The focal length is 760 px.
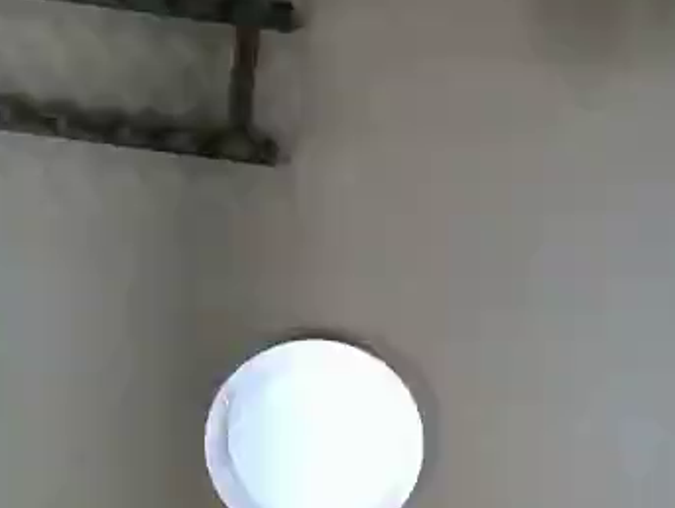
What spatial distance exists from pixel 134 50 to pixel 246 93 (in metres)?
0.095

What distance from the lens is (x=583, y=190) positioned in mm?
629

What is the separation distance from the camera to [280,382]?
0.649 m

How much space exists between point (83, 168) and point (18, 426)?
0.755 feet

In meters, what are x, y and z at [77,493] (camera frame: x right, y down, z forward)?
(-0.227, 0.210, 0.663)

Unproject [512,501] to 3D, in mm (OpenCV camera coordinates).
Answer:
(155, 219, 663)

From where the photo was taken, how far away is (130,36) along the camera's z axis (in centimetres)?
61.3

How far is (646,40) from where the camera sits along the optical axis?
61.3cm

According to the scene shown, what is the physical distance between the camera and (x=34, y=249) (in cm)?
63.6

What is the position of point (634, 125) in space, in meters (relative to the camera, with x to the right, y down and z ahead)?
(0.244, -0.106, 0.622)

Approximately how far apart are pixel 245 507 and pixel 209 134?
31.9cm

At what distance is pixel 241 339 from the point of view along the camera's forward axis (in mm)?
646

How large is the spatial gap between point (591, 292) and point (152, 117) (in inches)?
15.41

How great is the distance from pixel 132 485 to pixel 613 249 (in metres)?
0.460

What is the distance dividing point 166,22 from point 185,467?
14.66 inches

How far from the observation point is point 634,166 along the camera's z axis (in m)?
0.626

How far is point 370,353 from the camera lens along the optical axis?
64.7 centimetres

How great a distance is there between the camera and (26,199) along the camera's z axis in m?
0.631
